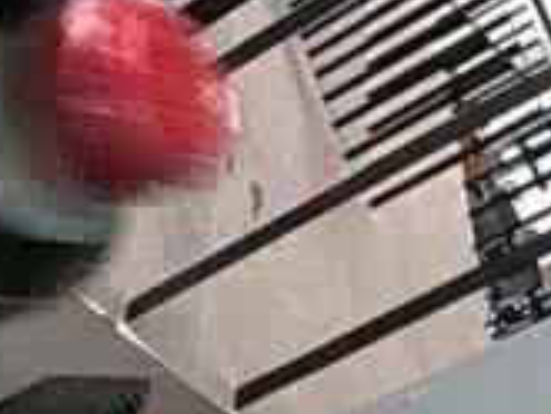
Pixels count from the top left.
(1) I'd like the distance from the camera to the point at (529, 398).
Solution: 20 centimetres.
(2) Tell me the distance between the camera and the point at (295, 318).
Solution: 193 centimetres.
(3) I'd like the distance from the camera to the point at (205, 378).
Solution: 152 centimetres.
(4) Distance from camera: which is greater, the point at (358, 71) or the point at (242, 398)?
Solution: The point at (358, 71).
(5) What's the camera's distance to the point at (188, 362)?
Solution: 151 centimetres.
